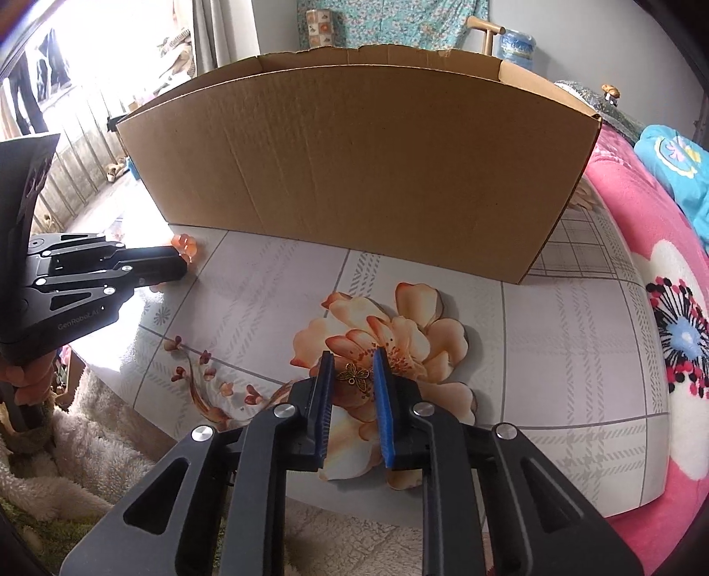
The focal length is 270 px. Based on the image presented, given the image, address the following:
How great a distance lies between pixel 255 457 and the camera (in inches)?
2.23

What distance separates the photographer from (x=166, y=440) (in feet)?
0.357

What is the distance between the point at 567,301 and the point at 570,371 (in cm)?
4.7

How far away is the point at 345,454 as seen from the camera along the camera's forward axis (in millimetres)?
105

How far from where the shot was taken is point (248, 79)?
85 mm

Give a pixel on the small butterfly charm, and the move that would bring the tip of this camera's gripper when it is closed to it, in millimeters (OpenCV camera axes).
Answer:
(352,375), offset (0, 3, -3)

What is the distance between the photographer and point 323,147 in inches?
4.43

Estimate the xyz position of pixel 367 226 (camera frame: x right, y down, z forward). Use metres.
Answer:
(0.009, -0.038, 0.149)

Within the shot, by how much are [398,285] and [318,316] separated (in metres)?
0.049

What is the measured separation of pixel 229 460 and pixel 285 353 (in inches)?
2.95

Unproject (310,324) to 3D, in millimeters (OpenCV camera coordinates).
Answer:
(-22, 17, 145)

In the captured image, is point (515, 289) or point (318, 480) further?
point (515, 289)

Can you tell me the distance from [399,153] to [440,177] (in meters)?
0.022

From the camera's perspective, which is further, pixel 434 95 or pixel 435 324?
pixel 435 324

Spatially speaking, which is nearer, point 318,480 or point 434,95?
point 434,95

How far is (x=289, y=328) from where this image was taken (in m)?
0.144

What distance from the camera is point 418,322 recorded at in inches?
5.56

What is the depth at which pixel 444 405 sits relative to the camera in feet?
0.376
